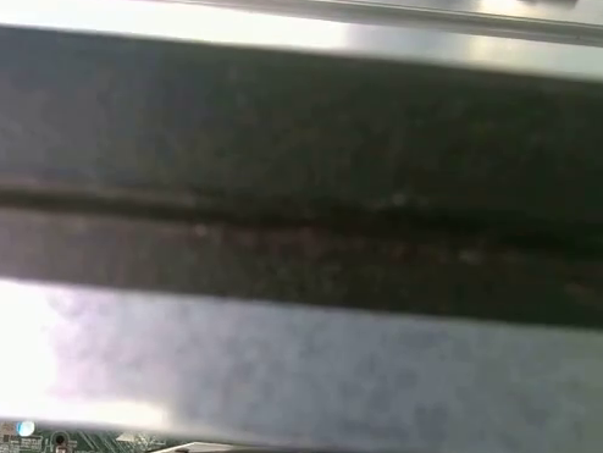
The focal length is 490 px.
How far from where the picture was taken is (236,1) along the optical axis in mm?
215

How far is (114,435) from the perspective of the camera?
16.2 cm

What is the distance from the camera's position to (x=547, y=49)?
21.5 centimetres

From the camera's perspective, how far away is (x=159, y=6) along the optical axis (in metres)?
0.216

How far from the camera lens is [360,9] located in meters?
0.215

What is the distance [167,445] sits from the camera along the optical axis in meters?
0.162

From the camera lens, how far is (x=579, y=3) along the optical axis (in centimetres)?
21.6

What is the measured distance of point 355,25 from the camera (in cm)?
21.5

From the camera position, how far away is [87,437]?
16.3 cm

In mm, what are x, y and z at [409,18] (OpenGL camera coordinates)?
(47, 91, -215)

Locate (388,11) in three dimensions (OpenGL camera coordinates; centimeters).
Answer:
(3.8, 9.4, -21.5)
